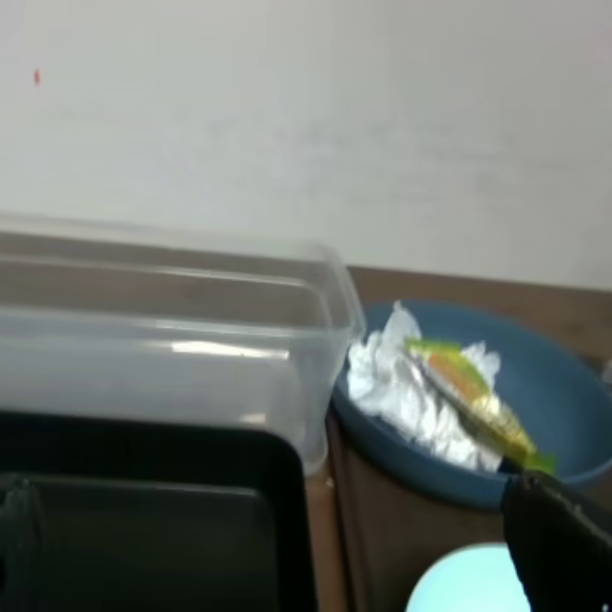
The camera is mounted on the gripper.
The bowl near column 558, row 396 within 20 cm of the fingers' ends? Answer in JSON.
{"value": false}
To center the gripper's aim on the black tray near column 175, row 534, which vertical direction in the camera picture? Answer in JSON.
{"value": "down"}
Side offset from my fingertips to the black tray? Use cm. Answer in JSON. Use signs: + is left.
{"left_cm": 5.0}
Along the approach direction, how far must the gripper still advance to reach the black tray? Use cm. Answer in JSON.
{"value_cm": 14.2}
